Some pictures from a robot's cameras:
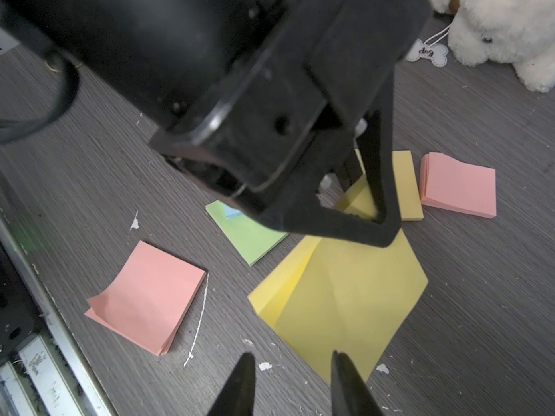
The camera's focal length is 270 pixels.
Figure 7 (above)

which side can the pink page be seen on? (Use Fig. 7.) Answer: Left.
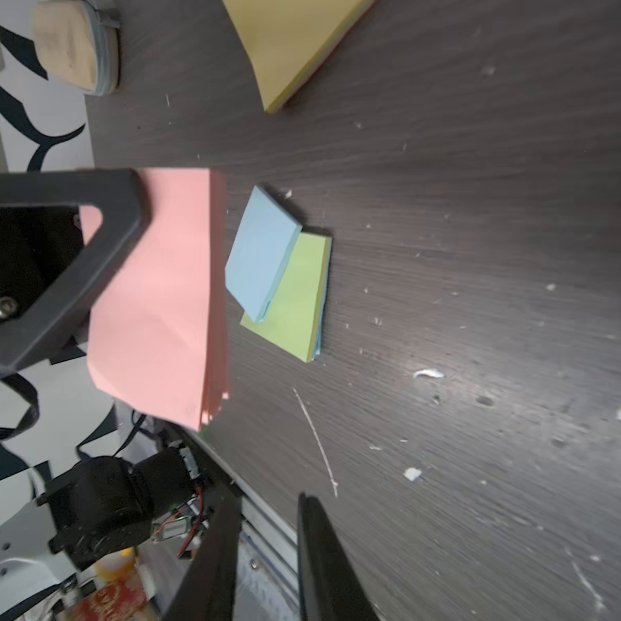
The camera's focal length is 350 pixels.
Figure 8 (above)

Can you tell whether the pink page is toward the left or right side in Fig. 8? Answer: Left.
